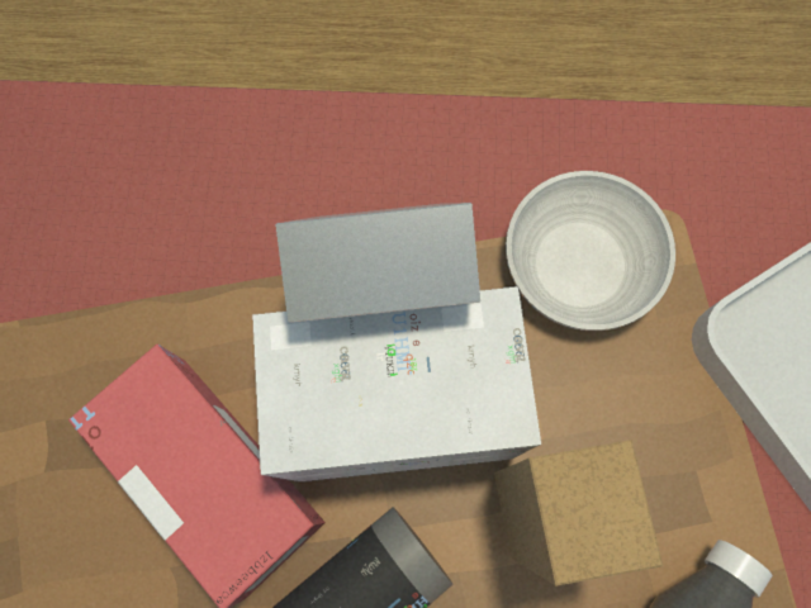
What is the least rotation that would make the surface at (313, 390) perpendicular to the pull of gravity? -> 0°
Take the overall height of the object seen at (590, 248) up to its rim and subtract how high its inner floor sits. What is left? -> 3.0cm
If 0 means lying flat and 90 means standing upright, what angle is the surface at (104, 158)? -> 0°
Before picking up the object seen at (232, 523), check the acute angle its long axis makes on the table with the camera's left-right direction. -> 47°
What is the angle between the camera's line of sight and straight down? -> 15°
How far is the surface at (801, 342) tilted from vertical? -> 90°
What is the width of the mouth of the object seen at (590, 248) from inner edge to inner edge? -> 9.2cm
